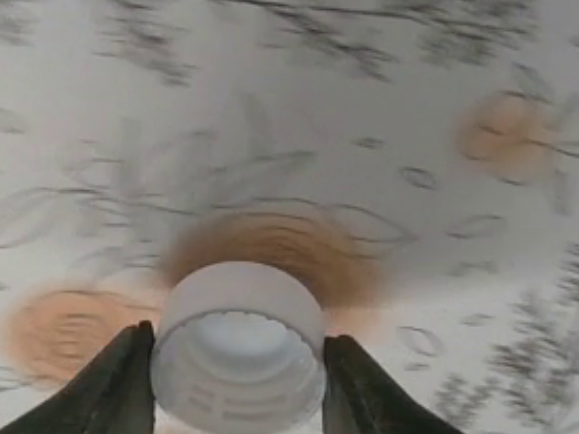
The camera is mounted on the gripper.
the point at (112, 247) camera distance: 15 cm
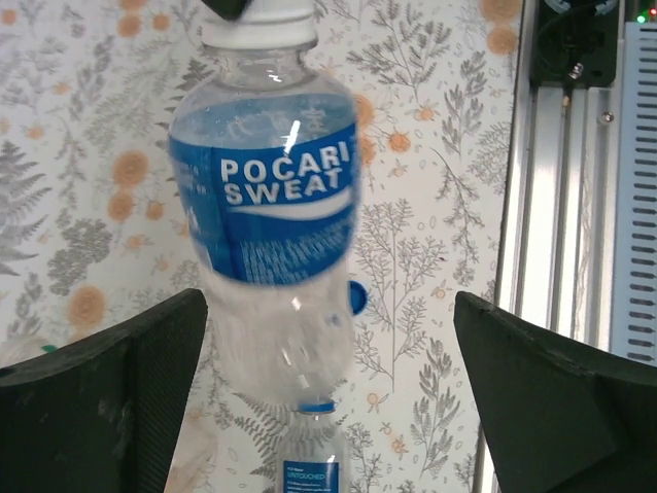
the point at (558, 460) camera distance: 8 cm
